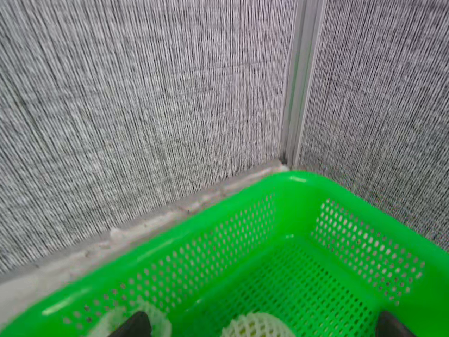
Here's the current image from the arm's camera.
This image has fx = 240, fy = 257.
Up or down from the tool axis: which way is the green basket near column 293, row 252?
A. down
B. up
A

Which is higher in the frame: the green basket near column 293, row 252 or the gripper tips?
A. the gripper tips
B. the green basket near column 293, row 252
B

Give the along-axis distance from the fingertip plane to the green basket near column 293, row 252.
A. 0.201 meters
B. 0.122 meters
A

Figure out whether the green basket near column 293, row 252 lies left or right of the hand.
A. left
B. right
B

